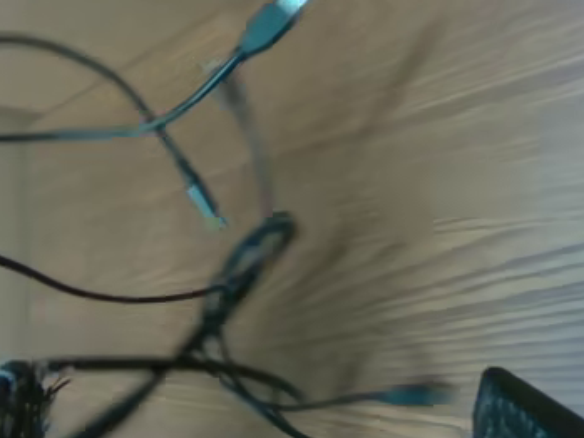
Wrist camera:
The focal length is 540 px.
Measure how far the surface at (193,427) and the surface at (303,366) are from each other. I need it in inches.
6 in
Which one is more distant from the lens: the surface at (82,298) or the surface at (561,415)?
The surface at (82,298)
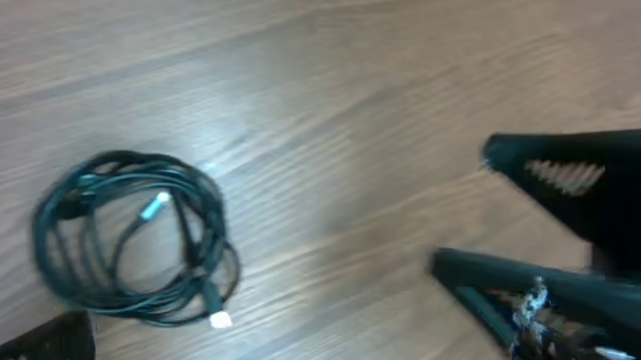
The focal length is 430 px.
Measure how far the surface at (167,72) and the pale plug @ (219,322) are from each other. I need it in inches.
9 in
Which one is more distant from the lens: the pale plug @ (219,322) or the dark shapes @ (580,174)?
The pale plug
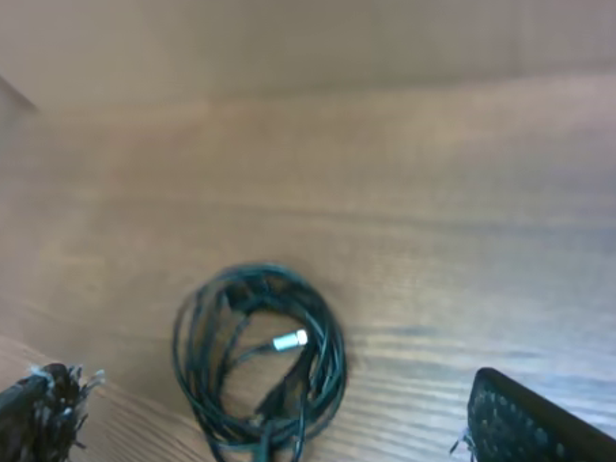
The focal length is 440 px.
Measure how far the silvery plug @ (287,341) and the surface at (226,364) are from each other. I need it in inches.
2 in
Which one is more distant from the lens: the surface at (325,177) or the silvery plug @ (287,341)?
The surface at (325,177)
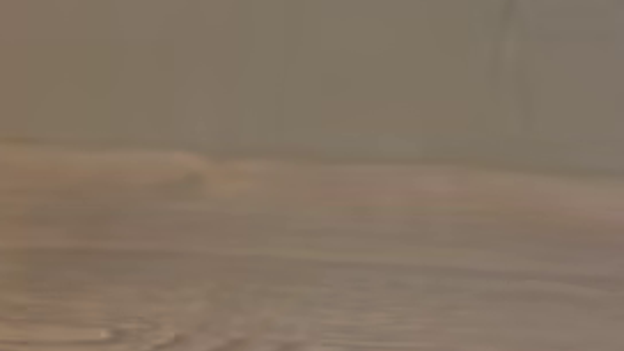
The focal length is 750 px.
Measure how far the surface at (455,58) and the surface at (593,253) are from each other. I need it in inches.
7 in
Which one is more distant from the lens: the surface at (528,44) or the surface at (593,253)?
The surface at (528,44)
